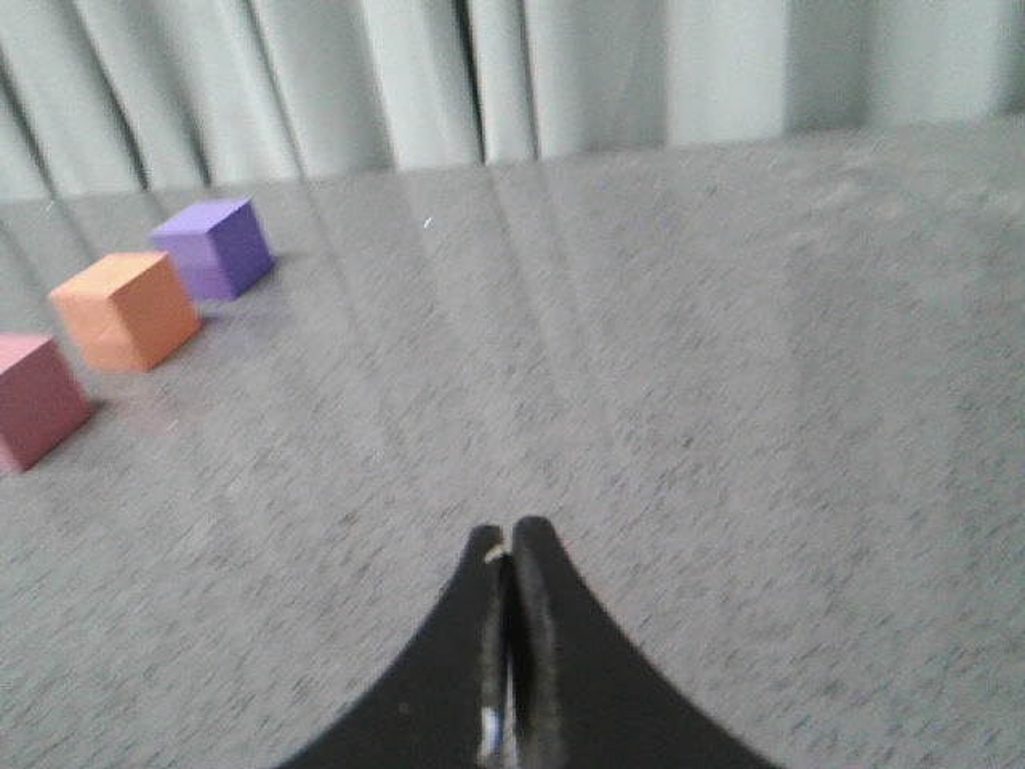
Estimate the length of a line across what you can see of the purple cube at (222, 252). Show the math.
Physical size ≈ 8.5 cm
Endpoints: (190, 207), (247, 287)
Size in pixels = √((247 − 190)² + (287 − 207)²) = 98 px
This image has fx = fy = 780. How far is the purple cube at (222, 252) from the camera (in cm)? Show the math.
Depth = focal length × physical size ÷ size in pixels = 780 × 8.5 ÷ 98 = 67.7 cm
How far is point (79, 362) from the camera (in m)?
0.613
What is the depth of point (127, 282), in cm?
54.4
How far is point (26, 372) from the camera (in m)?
0.476
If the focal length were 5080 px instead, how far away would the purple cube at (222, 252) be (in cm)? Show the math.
Depth = focal length × physical size ÷ size in pixels = 5080 × 8.5 ÷ 98 = 440.6 cm
